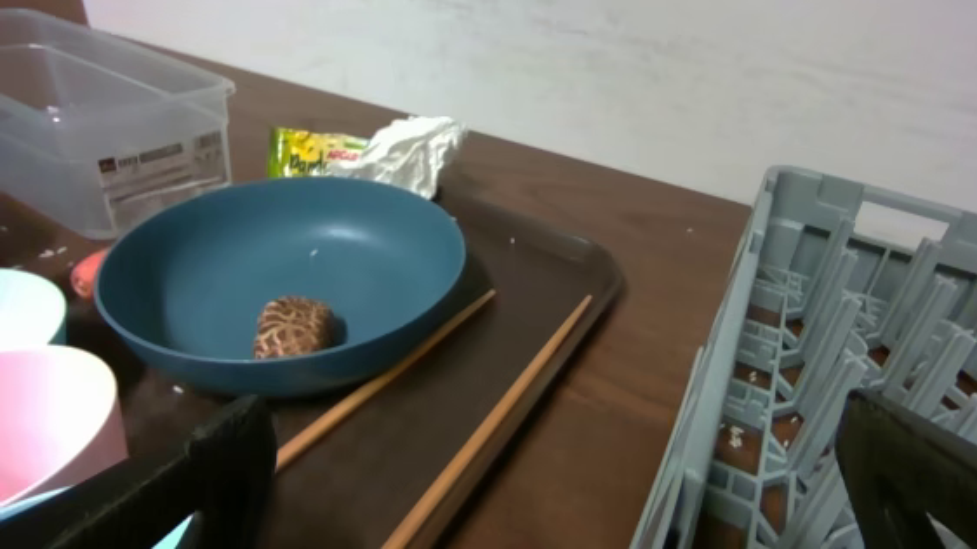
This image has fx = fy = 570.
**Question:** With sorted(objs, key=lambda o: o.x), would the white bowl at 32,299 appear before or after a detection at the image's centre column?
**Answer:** Before

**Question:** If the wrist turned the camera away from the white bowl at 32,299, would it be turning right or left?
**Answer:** Right

